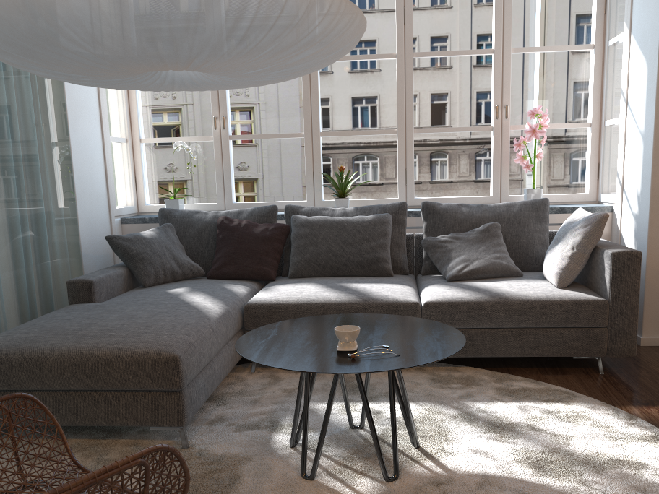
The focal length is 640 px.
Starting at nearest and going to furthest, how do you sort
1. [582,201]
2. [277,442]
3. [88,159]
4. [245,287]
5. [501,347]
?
[277,442] < [501,347] < [245,287] < [88,159] < [582,201]

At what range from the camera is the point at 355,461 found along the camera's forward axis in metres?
2.34

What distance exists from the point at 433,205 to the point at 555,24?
5241 centimetres

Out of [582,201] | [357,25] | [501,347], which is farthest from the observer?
[582,201]

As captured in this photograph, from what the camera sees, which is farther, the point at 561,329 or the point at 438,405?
the point at 561,329

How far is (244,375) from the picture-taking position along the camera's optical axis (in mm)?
3430

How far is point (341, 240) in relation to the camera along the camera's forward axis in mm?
4038

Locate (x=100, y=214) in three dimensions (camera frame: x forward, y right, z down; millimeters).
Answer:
(4385, -1551, -220)

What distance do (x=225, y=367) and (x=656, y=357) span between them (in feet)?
7.88

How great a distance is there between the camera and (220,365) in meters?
3.00

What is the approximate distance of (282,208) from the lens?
4888 mm

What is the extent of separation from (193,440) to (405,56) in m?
3.20

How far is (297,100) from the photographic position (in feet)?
197

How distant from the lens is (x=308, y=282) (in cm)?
384

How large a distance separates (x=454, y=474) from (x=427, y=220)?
7.24 ft

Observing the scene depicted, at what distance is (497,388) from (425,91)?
5676cm

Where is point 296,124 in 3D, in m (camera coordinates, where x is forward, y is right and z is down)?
(60.34, -3.04, -11.32)

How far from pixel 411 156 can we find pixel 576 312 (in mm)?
1921

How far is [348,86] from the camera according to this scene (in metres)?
59.7

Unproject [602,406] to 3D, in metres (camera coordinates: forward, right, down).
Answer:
(2.81, 1.23, 0.72)

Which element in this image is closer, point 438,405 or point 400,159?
point 438,405

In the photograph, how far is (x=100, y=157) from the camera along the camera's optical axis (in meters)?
4.42
